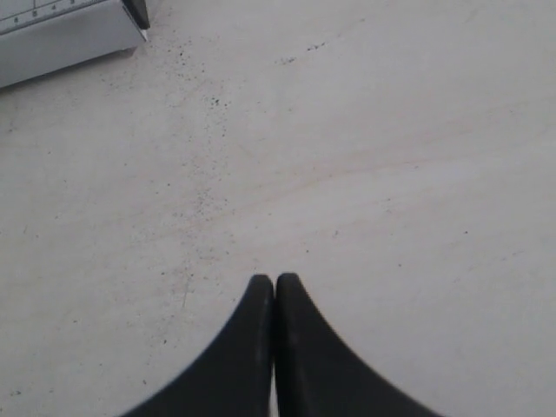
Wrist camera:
Pixel (x=526, y=238): less than 300 millimeters from camera? Write 1 for yes and 0 for no. Answer: 1
What depth would a depth sensor at the camera report for pixel (x=532, y=353), in millimeters? Answer: Its depth is about 165 millimeters.
Is pixel (x=398, y=384) or pixel (x=248, y=389) the nearer one? Answer: Pixel (x=248, y=389) is the nearer one.
So how far away from us is pixel (x=489, y=24) in this picture, in millimeters? Answer: Looks like 215 millimeters.
Looking at this photo, what's the depth of pixel (x=520, y=138), in millimeters? Answer: 194 millimeters or so.
the depth at pixel (x=175, y=249), in millimeters? Answer: 203 millimeters or so.
